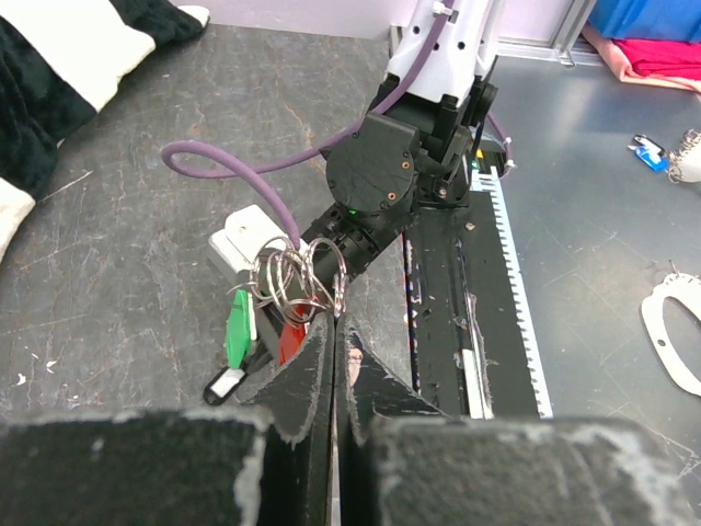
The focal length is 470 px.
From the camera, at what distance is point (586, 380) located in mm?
466

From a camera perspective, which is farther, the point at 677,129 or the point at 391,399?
the point at 677,129

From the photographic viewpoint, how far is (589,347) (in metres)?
0.487

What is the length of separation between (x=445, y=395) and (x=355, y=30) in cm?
63.0

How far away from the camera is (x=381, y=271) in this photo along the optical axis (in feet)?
1.692

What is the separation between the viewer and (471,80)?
34.1cm

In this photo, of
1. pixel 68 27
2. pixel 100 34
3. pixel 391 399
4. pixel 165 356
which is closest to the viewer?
pixel 391 399

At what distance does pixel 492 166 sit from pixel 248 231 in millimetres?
434

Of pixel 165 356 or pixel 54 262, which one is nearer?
pixel 165 356

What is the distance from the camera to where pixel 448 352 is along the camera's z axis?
0.468 m

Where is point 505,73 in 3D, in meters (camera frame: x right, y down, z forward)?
(0.247, -0.302, 0.759)

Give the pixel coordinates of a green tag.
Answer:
(241, 327)

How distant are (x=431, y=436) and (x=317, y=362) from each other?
2.90 inches

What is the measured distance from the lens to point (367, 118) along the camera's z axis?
30.2 centimetres

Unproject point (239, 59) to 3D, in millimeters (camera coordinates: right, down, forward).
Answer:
(-168, -306, 708)

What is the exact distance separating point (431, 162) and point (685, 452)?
35.8 centimetres

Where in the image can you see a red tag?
[291,341]

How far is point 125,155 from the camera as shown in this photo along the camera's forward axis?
0.569 metres

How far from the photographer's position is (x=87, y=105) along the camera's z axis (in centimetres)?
52.0
